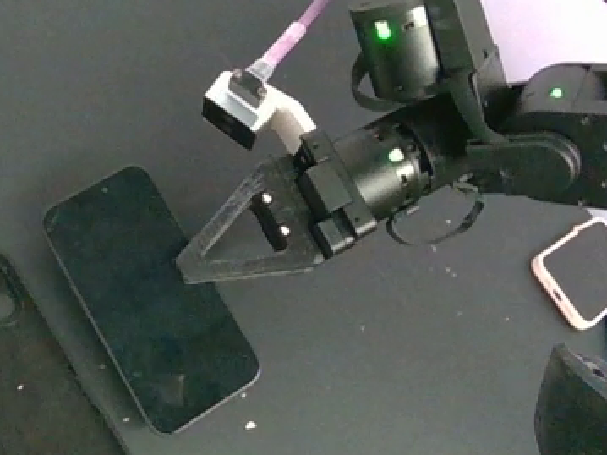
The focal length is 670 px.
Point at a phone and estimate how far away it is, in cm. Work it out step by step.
Position in the image: (183, 356)
Edges: (87, 189), (212, 408)
Span in the image = sqrt((212 - 87)^2 + (408 - 189)^2) = 252 px
True span: about 14.8 cm
Distance from the camera = focal length * true span / span in the image = 670 * 14.8 / 252 = 39.3 cm
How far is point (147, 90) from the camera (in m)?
0.509
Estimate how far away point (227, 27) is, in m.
0.594
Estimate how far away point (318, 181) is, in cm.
36.2
